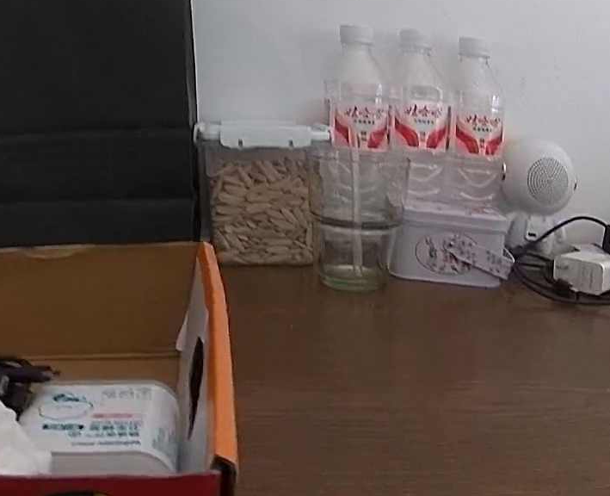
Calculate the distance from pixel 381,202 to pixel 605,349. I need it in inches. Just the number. 8.4
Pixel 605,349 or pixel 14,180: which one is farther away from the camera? pixel 14,180
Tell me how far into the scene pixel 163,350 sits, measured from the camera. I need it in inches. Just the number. 14.6
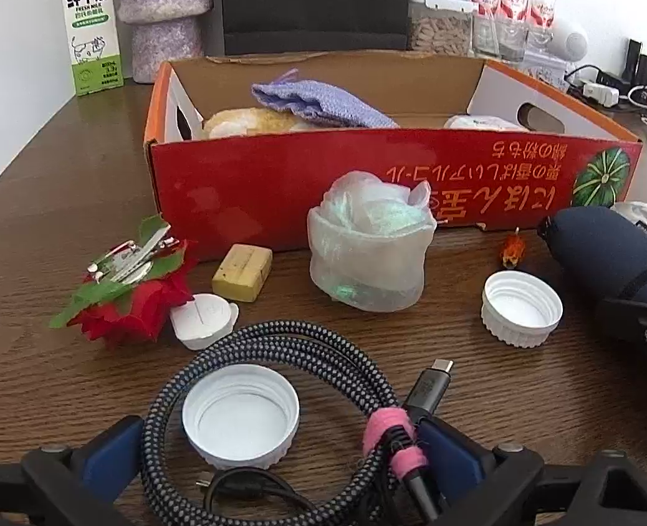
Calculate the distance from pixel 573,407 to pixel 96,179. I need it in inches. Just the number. 14.2
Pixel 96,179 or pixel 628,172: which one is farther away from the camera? pixel 96,179
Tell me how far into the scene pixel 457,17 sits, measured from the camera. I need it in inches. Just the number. 23.9
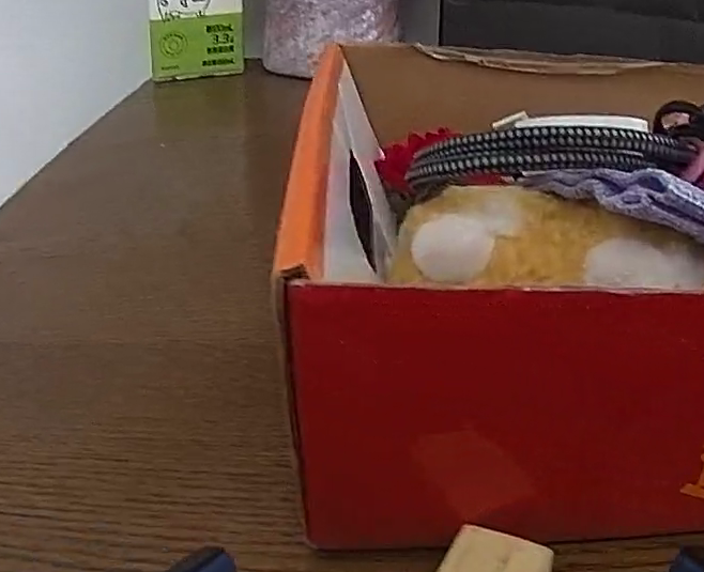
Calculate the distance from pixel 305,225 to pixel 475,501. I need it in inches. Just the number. 2.8
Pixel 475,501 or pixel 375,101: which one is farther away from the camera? pixel 375,101
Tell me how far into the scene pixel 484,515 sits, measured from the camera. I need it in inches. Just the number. 6.8
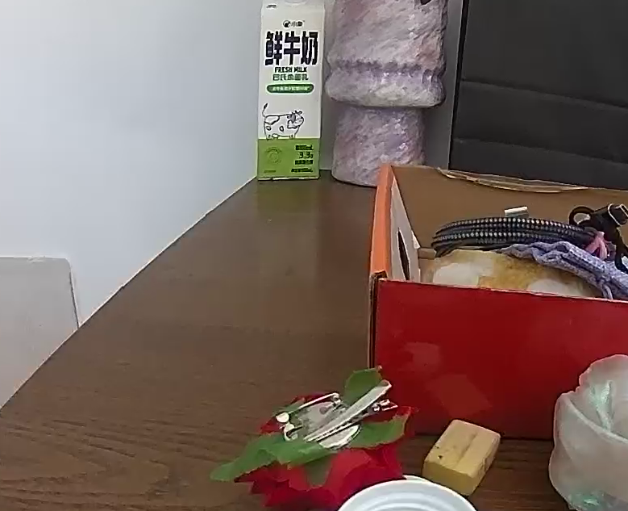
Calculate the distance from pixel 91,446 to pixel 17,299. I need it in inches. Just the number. 33.1
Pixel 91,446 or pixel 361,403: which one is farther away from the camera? pixel 91,446
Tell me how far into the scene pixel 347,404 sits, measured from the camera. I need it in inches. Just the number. 8.1
